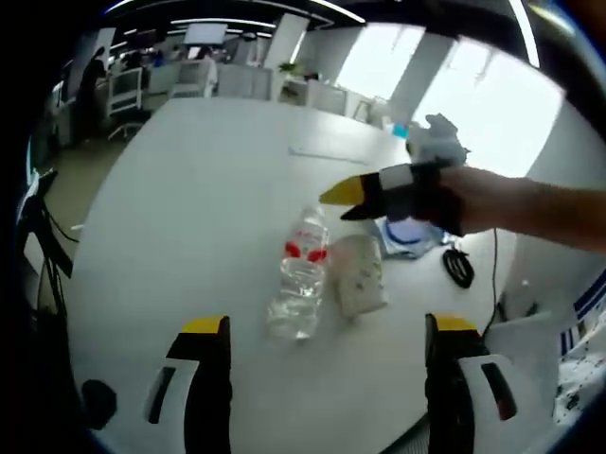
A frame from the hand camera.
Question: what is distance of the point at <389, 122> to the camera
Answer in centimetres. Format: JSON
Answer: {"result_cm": 170.7}

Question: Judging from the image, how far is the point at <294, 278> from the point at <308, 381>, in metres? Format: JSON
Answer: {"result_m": 0.111}

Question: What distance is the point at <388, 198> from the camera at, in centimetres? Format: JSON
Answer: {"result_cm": 20.1}

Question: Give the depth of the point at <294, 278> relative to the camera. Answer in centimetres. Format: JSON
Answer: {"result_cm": 18.9}

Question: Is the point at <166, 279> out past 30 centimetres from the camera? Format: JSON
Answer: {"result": false}

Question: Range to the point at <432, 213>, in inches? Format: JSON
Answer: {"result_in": 8.3}

